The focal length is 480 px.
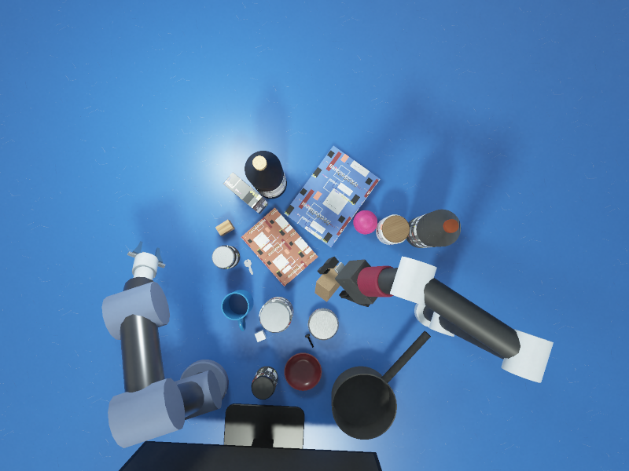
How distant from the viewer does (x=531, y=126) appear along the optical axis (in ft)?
4.542

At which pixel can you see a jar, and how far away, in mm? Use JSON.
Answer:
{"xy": [276, 315], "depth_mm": 1227}

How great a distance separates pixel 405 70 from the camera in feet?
4.560

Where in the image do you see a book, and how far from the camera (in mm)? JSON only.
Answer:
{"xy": [332, 196], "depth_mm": 1356}

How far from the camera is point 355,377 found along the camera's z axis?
134.9 centimetres

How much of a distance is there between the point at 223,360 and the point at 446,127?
91.4cm

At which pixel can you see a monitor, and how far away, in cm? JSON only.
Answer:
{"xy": [258, 457], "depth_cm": 119.0}

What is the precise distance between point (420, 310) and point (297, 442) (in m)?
0.497

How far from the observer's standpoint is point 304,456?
120.8cm

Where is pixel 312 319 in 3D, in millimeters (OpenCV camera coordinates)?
(-5, 229, 1325)

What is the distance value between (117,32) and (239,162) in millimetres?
515

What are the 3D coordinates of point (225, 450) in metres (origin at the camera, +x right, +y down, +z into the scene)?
(-0.225, 0.543, 1.218)

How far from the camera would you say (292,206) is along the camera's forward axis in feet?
4.443

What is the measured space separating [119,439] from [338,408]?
2.081 ft

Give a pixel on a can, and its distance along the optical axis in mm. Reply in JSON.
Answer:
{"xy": [323, 323], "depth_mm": 1324}

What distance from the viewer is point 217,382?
4.156 feet

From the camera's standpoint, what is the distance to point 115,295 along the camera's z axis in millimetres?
1050

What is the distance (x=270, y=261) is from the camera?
4.417 feet

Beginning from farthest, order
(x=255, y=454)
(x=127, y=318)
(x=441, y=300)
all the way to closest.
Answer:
(x=255, y=454) > (x=127, y=318) > (x=441, y=300)

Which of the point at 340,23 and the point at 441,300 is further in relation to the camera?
the point at 340,23

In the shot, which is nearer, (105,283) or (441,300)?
(441,300)
